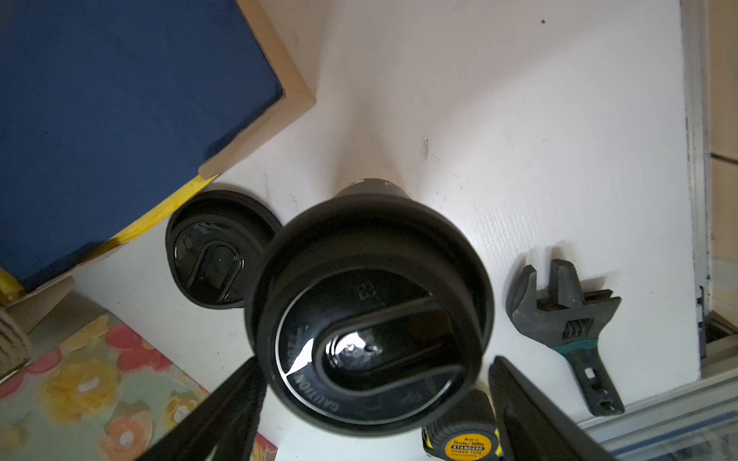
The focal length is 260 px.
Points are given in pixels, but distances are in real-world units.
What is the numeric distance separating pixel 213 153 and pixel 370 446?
0.307 meters

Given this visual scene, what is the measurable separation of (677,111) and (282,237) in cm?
26.2

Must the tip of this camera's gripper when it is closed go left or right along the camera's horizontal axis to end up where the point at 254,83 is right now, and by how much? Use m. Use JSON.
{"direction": "left", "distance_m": 0.055}

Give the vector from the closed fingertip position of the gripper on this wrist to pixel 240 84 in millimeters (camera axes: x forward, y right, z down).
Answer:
(24, -62, -110)

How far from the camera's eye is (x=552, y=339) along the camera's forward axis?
8.64 inches

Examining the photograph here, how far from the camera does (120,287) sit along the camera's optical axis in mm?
210

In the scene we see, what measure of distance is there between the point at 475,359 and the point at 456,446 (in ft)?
0.694

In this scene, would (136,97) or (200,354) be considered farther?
(200,354)

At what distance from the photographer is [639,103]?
17.3cm

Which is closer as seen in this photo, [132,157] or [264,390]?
[264,390]

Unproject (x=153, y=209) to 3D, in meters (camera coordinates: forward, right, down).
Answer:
(0.144, -0.125, -0.008)

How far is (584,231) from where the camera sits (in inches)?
7.93

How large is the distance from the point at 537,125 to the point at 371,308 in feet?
0.561

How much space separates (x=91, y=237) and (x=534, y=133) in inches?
10.98

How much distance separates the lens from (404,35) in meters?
0.157

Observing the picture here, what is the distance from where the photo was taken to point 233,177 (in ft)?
0.601

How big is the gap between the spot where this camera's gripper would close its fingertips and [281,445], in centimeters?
26.8

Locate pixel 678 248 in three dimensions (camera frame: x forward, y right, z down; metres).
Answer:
(0.208, 0.242, 0.019)

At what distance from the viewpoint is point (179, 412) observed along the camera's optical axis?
0.221 m

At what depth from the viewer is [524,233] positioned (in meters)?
0.201

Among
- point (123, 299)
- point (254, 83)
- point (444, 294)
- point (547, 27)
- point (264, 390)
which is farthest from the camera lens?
point (123, 299)

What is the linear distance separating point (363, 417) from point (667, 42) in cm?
26.2

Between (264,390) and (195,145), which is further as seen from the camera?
(195,145)

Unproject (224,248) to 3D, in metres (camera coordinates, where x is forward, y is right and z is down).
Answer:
(0.185, -0.110, 0.017)

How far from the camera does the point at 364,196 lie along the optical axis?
0.082m

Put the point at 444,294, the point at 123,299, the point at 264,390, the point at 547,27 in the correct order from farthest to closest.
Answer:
the point at 123,299 → the point at 547,27 → the point at 264,390 → the point at 444,294

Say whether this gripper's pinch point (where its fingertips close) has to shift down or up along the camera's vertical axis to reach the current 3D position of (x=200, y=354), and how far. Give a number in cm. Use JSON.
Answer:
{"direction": "down", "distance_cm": 6.0}
